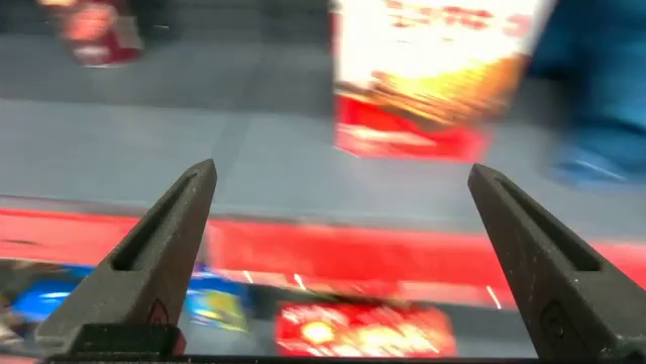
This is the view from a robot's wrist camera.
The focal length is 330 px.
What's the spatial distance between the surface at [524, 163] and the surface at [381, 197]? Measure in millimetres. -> 122 millimetres
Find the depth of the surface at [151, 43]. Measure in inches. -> 16.0 inches
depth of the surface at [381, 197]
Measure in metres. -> 0.234 metres
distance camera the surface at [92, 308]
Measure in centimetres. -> 6.5 centimetres
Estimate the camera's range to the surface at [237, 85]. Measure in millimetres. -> 342 millimetres
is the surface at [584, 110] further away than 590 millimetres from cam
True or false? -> false
